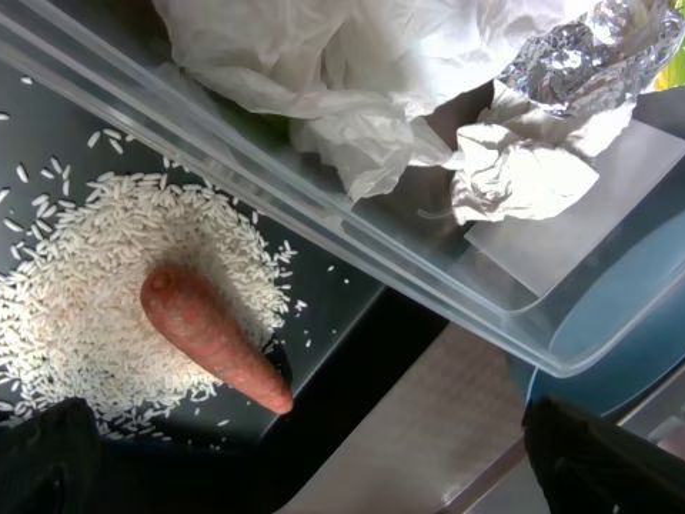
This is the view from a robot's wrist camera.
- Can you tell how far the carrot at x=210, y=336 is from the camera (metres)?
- 0.187 m.
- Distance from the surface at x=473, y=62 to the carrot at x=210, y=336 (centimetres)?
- 13.9 cm.
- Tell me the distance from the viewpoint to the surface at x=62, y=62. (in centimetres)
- 13.5 cm.
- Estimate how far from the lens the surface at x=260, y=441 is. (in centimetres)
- 29.1 cm.
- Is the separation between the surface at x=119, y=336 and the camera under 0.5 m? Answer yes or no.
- Yes.
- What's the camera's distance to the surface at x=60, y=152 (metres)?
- 0.154 m.
